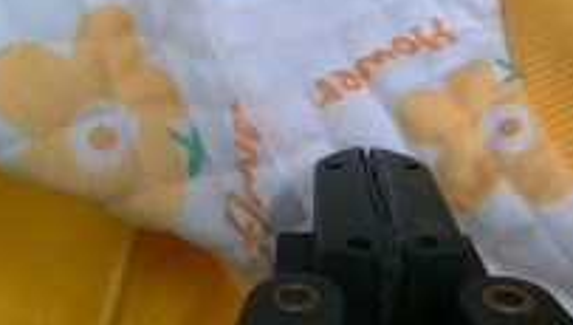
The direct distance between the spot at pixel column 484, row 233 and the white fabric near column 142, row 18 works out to 61 mm.
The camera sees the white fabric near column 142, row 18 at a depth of 88 mm.
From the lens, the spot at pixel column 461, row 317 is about 69 mm away.
